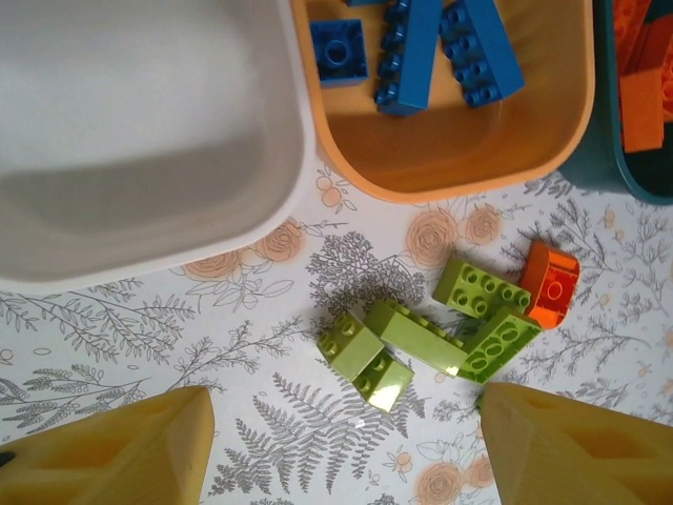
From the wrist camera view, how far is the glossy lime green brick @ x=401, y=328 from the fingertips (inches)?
6.4in
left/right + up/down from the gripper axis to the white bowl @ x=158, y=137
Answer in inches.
4.0in to the left, then 1.2in up
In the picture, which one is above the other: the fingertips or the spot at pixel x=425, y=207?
the spot at pixel x=425, y=207
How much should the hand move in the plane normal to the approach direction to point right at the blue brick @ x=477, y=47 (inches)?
3.1in to the right, then 3.0in up
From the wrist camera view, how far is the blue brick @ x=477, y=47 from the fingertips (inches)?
9.0in
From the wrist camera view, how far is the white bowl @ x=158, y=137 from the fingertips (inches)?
7.6in
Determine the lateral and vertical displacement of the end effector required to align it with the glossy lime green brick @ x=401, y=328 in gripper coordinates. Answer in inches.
1.4in to the right, then 3.2in down
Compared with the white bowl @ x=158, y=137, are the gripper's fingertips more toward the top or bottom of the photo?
bottom
